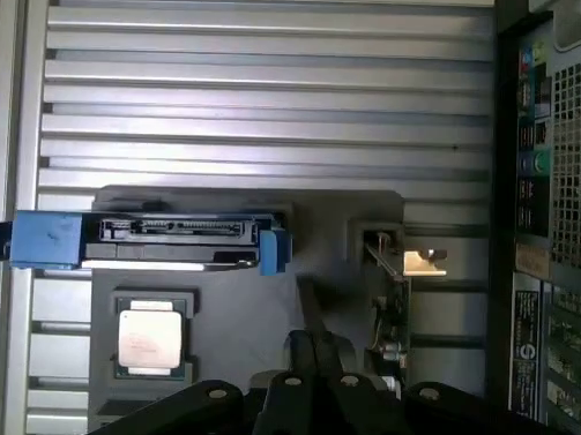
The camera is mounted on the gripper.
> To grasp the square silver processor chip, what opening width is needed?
approx. 4.3 centimeters
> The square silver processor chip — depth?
approx. 30.4 centimeters
